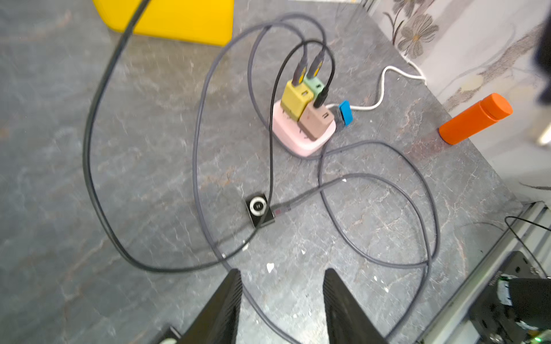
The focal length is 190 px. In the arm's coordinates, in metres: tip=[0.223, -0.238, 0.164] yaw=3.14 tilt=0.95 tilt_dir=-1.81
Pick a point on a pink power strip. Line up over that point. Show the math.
Pink power strip: at (301, 143)
Spot straight below the gripper: (239, 272)
Offset right in the picture ≈ 0.078 m
Offset up in the picture ≈ 0.166 m
Picture right, in the arm's axes = (cos(yaw), sin(yaw)) = (cos(3.14), sin(3.14)) = (-1.000, 0.002)
Picture up, in the arm's axes = (-sin(yaw), cos(yaw)) = (-0.002, -1.000)
Move = offset right × picture right + offset up × picture up = 0.078 × (-1.000, 0.002) + 0.166 × (-0.002, -1.000) = (-0.078, -0.166) m
Target = tip + move = (0.223, -0.238) + (-0.078, -0.166) = (0.145, -0.404) m
Distance to move = √((-0.078)² + (-0.166)²) = 0.183 m
Lined up before moving (within 0.02 m)? 0.183 ≥ 0.02, so no
